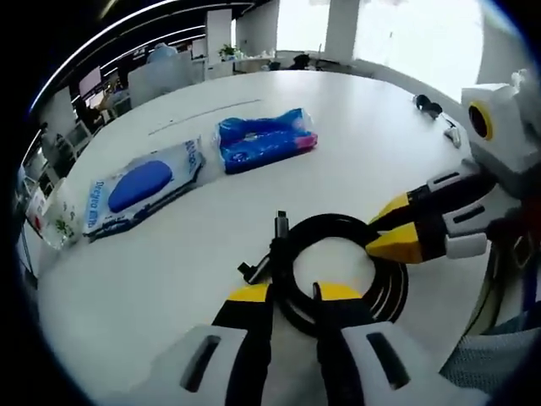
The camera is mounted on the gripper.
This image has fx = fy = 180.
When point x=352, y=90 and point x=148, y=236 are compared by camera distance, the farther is point x=352, y=90.
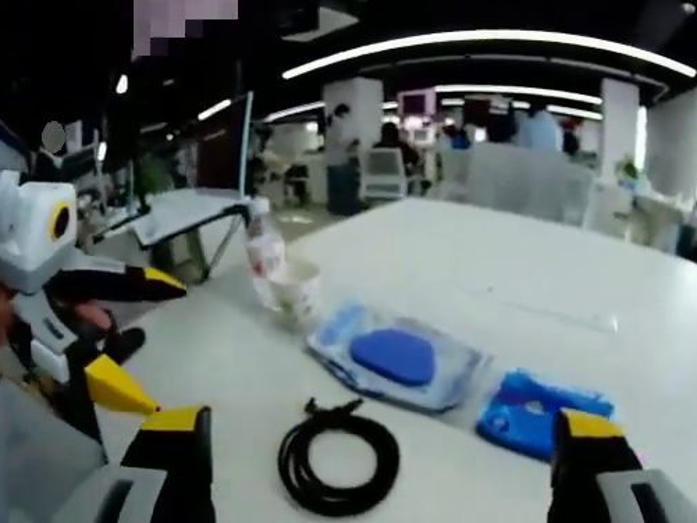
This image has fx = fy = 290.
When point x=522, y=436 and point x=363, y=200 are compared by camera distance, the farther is point x=363, y=200.
